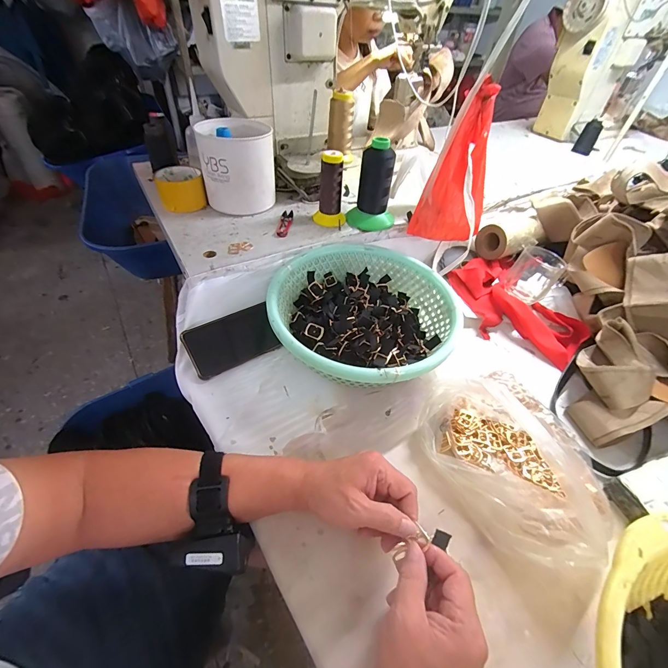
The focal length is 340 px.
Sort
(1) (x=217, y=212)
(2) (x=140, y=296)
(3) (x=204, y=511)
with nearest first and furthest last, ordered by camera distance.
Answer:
(3) (x=204, y=511) → (1) (x=217, y=212) → (2) (x=140, y=296)

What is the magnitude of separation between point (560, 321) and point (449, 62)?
727 millimetres

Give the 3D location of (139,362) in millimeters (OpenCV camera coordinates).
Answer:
(-819, 121, 1424)

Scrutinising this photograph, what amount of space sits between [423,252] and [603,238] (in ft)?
0.953

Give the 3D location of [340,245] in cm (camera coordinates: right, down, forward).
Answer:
(1.2, -15.1, 57.5)

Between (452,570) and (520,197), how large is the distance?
2.574ft

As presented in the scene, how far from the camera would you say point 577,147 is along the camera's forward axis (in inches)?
41.76

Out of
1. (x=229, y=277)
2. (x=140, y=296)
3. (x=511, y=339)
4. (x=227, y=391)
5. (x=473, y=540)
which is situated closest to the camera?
(x=473, y=540)

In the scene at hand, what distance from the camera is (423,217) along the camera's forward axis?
1.882ft

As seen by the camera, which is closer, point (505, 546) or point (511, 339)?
point (505, 546)

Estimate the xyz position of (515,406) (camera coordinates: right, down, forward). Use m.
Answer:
(0.200, 0.080, 0.372)

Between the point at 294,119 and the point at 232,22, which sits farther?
the point at 294,119

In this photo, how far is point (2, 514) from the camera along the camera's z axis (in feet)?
0.814

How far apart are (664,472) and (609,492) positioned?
6.9cm

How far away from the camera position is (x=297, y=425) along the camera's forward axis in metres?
0.435

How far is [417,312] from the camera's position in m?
0.538

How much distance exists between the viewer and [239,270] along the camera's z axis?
1.702 ft

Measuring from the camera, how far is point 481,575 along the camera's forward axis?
1.093 ft

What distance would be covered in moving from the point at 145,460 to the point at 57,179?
2.447 metres

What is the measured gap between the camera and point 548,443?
0.341 metres

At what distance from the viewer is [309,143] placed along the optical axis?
708 mm

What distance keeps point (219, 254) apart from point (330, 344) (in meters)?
0.244
